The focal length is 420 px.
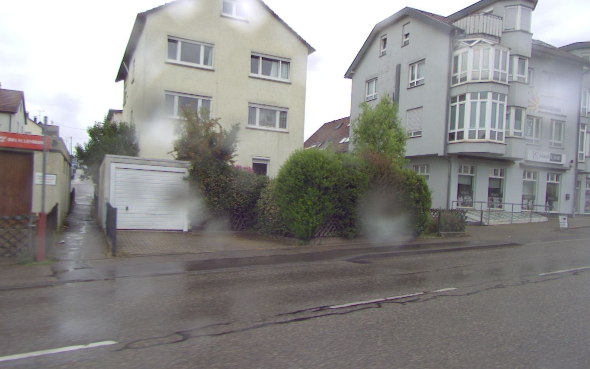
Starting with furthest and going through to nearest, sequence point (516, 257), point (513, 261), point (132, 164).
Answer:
point (132, 164) > point (516, 257) > point (513, 261)

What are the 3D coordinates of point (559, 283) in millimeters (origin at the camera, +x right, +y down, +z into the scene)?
(4753, 1731, 8074)

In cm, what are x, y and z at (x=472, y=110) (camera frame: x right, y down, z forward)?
(932, -376, 2360)

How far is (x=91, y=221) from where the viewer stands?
1622cm

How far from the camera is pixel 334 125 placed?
63234 millimetres

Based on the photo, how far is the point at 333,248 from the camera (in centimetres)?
1319

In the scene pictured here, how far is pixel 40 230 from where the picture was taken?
8.21m

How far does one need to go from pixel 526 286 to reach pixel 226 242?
23.9ft

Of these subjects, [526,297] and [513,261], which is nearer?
[526,297]

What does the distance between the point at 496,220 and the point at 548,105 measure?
1000cm

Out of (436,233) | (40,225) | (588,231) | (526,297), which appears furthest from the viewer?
(588,231)

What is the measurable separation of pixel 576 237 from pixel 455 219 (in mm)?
5117

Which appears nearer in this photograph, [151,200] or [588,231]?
[151,200]

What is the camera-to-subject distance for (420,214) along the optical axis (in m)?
15.4

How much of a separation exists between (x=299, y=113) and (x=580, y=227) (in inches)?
590

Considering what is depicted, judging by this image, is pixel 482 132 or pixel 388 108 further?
pixel 482 132

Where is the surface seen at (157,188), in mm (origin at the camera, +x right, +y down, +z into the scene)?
(-4709, 123, 14116)

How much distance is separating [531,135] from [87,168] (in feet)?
87.8

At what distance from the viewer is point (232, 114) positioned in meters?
22.6

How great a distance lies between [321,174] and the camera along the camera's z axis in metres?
12.6

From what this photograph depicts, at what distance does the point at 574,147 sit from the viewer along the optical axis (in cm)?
3098

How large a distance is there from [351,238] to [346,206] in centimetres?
109

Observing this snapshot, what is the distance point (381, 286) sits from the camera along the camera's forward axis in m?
14.0
